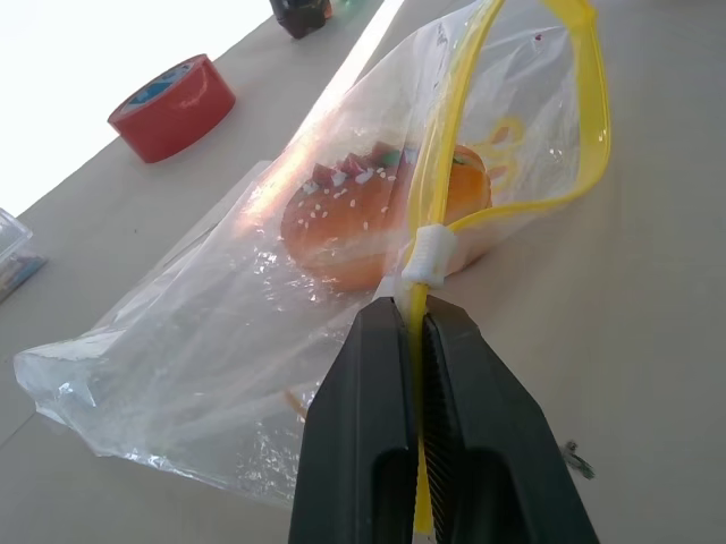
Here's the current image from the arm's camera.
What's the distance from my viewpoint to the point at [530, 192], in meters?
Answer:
It's 0.185 m away.
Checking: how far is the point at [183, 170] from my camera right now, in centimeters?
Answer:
Somewhere near 43.2 cm.
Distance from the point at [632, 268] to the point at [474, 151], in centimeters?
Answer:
Close to 8.5 cm.
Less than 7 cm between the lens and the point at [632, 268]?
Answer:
no
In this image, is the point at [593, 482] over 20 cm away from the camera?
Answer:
no
